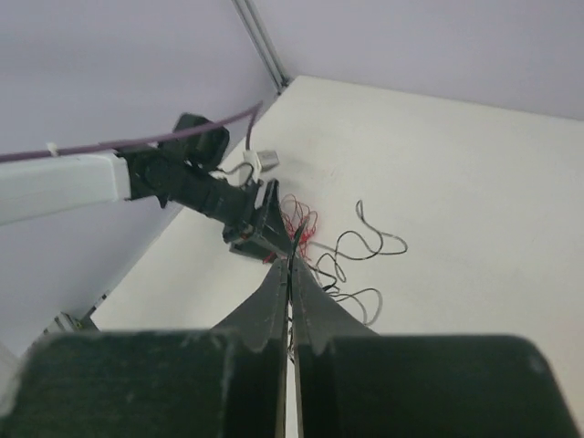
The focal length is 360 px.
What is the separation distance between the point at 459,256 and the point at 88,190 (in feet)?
1.51

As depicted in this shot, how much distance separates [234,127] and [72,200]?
1.809ft

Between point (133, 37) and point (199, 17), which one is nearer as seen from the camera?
point (133, 37)

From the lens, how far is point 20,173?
12.67 inches

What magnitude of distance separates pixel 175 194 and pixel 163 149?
5.8cm

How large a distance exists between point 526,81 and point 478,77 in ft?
0.23

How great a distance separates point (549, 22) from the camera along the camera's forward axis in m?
0.44

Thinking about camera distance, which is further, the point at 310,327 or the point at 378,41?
the point at 378,41

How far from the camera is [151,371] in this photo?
3.1 cm

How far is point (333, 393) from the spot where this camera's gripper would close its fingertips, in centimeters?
11.7

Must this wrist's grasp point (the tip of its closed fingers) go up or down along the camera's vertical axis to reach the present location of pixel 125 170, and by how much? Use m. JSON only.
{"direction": "up", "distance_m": 0.076}

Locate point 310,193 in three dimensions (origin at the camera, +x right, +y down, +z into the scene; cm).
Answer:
(3.2, -5.4, 64.2)

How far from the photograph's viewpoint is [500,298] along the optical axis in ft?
1.43

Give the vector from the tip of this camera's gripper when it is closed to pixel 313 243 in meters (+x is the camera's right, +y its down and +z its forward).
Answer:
(0.035, 0.014, 0.434)

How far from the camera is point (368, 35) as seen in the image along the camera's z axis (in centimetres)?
62.6

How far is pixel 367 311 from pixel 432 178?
0.781 feet

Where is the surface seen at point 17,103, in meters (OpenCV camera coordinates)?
(-0.429, -0.187, 0.549)

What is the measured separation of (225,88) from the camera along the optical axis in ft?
2.66

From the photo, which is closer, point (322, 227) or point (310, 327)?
point (310, 327)

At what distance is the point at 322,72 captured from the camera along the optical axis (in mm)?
788

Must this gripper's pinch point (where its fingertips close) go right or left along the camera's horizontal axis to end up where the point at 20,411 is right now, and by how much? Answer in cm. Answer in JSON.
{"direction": "left", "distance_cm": 2.2}

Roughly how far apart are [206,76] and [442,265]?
0.61 m

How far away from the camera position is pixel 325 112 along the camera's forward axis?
744 mm

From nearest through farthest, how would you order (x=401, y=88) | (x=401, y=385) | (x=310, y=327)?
1. (x=401, y=385)
2. (x=310, y=327)
3. (x=401, y=88)

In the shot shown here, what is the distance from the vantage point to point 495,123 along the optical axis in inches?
22.46

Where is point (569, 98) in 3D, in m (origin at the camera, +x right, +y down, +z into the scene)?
(0.392, -0.178, 0.499)

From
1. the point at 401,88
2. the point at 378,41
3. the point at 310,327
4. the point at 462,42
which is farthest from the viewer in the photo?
the point at 401,88
